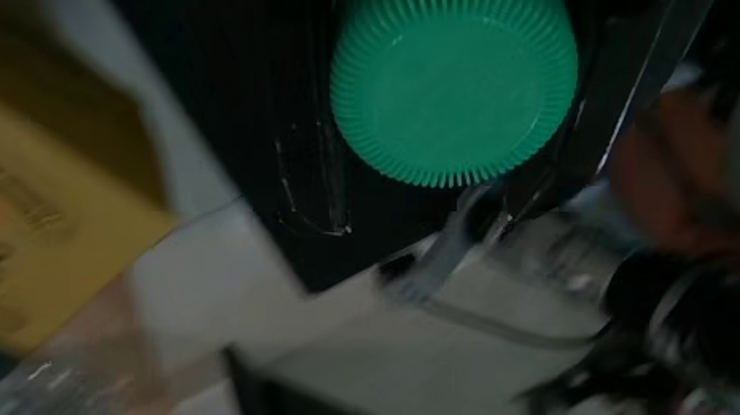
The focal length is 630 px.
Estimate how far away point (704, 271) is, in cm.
36.3
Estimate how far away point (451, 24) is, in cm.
6.3
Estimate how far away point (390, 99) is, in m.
0.07
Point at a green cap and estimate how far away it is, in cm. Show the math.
Location: (454, 48)
Edges: (334, 46), (575, 46)
Span in the image = 575 - 334 = 241 px
True span ~ 2.6 cm
Distance = focal length * true span / span in the image = 630 * 2.6 / 241 = 6.8 cm
